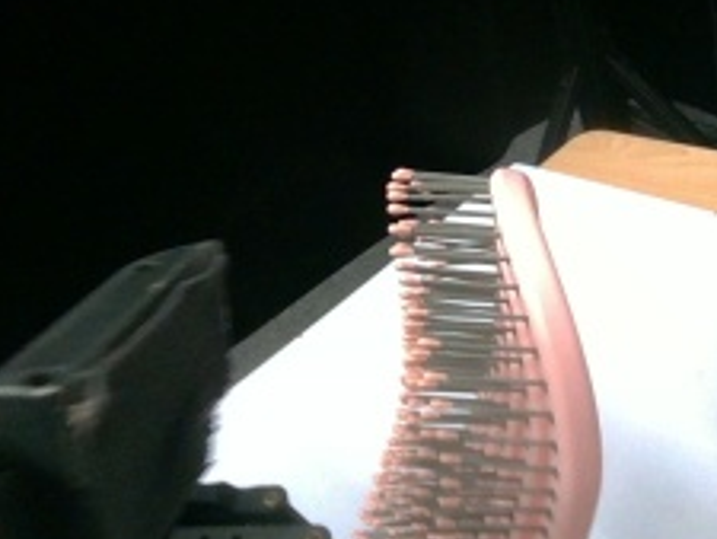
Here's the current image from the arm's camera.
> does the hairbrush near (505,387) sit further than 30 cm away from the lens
no
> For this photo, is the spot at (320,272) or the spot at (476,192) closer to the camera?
the spot at (476,192)
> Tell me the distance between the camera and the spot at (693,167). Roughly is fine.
54 cm
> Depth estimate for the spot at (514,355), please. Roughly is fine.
12 cm
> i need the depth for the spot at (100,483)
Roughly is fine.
7 cm
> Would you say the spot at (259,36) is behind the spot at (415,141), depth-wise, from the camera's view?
no
